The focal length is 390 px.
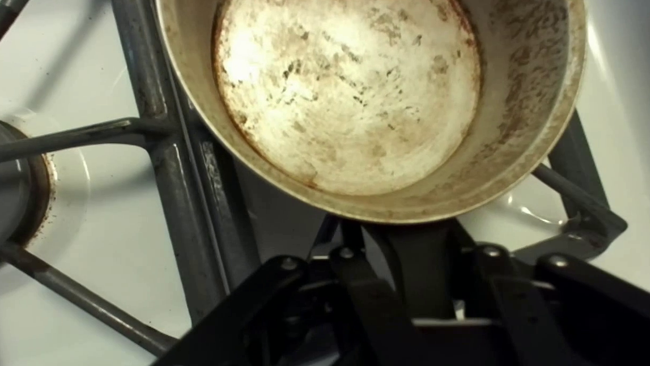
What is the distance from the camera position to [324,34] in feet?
0.549

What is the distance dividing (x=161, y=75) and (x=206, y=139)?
3.9 centimetres

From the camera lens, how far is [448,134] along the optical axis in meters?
0.172

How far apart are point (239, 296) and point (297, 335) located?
0.089 feet

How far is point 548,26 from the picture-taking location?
150 millimetres

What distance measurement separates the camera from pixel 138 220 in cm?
21.6

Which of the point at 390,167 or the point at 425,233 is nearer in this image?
the point at 425,233

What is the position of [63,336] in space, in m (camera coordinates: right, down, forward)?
(-0.132, 0.078, 0.198)

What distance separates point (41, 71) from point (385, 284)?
0.749 feet

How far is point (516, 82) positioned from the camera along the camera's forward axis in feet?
0.526

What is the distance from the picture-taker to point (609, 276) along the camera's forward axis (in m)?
0.111

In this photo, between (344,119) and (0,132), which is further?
(0,132)

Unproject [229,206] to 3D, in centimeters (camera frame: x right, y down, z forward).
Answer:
(-4.7, 1.2, 19.4)

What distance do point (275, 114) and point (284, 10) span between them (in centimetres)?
4.5

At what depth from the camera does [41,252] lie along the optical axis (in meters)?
0.204

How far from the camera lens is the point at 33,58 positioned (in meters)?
0.220

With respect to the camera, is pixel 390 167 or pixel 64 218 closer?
pixel 390 167
